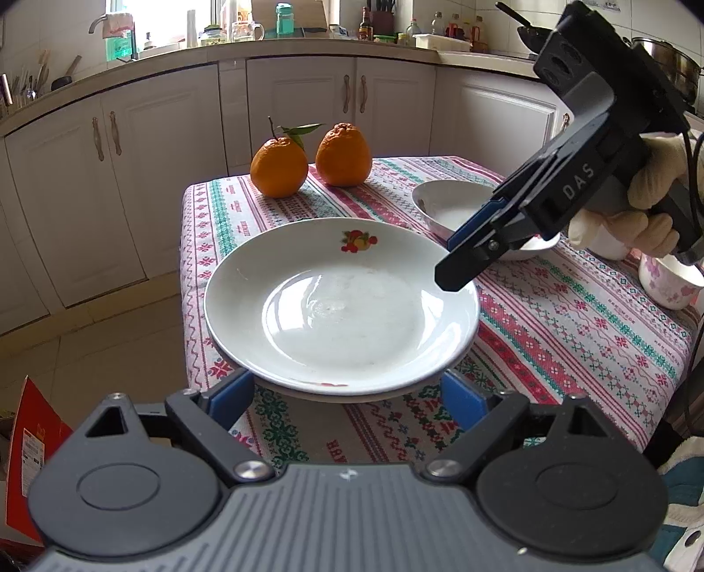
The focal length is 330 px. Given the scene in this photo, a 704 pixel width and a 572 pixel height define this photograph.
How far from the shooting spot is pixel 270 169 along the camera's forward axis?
0.386m

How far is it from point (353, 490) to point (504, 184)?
0.241 metres

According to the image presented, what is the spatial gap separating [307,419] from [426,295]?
119 millimetres

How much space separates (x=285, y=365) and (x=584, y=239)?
0.197 meters

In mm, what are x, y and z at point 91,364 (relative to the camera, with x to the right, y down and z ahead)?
(-876, 234, 845)

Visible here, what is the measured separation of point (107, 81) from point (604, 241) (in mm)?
1161

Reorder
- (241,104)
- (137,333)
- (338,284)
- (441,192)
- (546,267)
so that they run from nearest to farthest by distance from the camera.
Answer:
1. (338,284)
2. (546,267)
3. (441,192)
4. (241,104)
5. (137,333)

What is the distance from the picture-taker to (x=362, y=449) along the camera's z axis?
0.528 feet

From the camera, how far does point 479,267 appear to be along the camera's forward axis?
0.495ft

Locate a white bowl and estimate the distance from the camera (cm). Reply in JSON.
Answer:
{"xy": [453, 207], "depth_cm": 40.0}

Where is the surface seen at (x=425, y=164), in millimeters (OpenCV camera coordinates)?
(147, -251, 581)

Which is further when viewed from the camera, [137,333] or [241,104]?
[137,333]

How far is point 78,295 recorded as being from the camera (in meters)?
0.894

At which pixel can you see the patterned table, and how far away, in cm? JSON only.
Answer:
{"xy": [572, 317], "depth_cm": 24.7}

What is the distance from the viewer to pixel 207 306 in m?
0.181

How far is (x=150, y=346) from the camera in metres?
0.937

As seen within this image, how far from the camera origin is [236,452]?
0.210 ft

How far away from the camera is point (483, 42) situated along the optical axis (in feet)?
3.907

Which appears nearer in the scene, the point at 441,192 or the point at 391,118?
the point at 441,192

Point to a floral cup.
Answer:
[669, 282]
